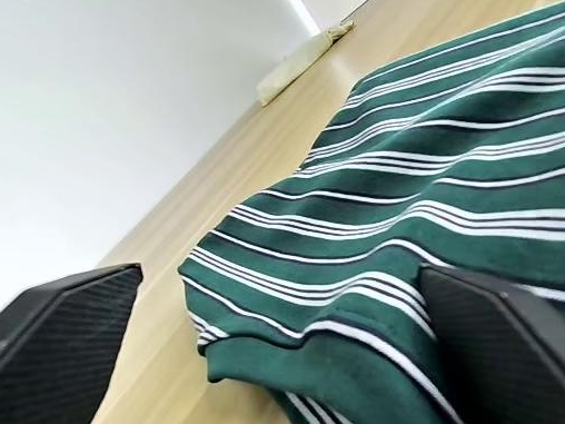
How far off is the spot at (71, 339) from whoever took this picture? About 63 millimetres.
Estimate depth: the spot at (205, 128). About 735 millimetres.
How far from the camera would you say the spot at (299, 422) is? About 84 millimetres.
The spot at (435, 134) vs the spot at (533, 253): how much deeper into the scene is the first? About 75 millimetres.
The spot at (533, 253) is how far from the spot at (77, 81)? About 708 millimetres.
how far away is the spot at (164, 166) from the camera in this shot About 672 millimetres.
